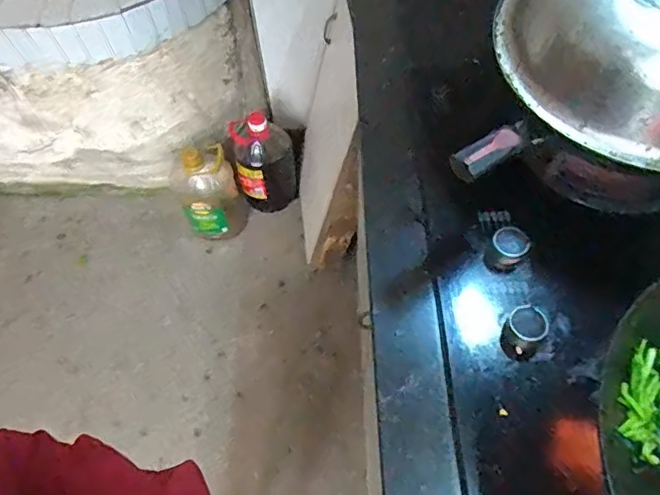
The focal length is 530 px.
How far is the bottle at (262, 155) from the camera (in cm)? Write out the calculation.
Opposite edges: (253, 110), (274, 211)
Real span ~ 28.2 cm
Apparent span = sqrt((274 - 253)**2 + (211 - 110)**2) = 103 px
Depth = focal length * real span / apparent span = 530 * 28.2 / 103 = 145.1 cm
